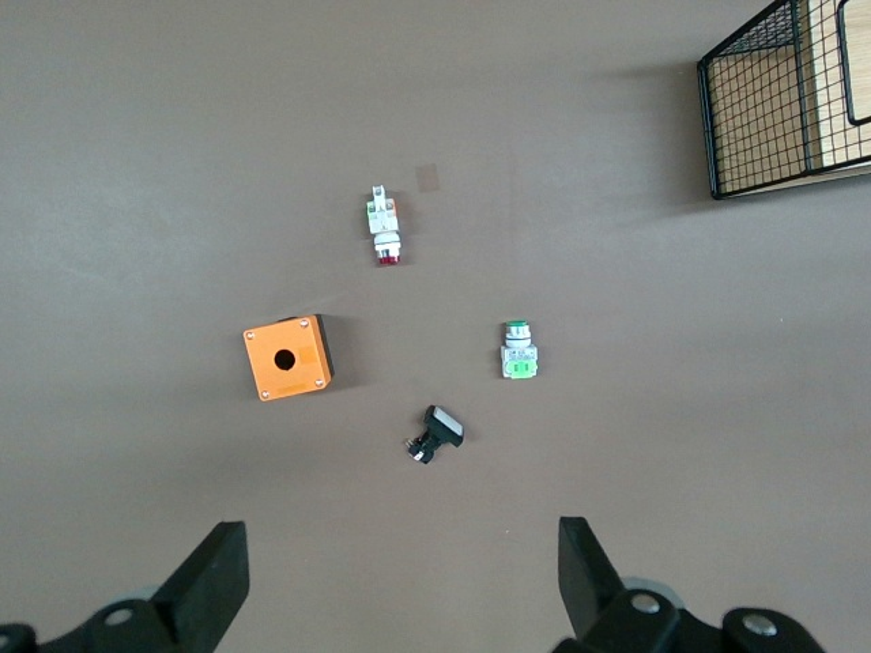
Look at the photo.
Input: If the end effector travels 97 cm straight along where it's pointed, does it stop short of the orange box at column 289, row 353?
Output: No
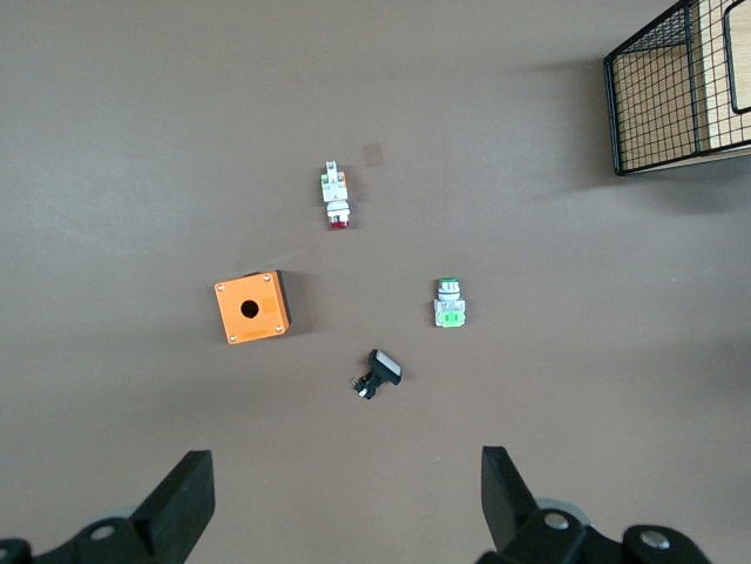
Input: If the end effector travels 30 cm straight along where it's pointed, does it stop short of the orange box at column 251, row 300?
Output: Yes
